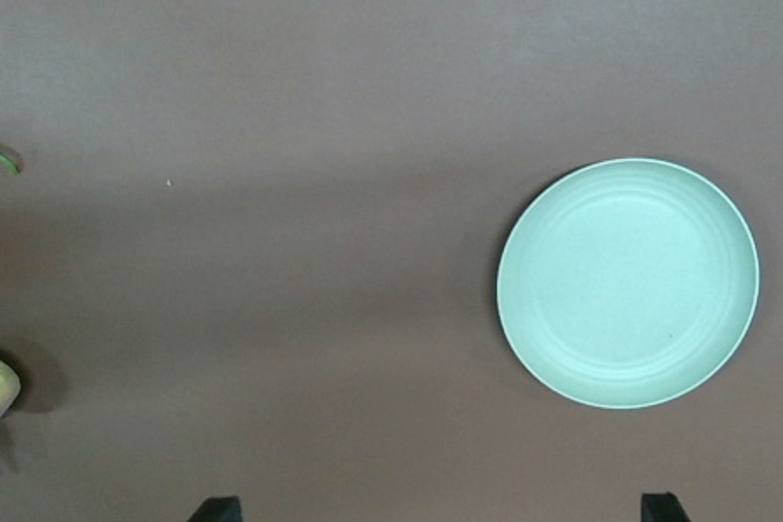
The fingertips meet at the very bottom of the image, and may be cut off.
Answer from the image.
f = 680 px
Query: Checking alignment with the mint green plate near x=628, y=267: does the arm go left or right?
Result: Should be right.
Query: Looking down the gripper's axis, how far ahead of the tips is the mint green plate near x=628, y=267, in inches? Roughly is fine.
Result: Still 17in.
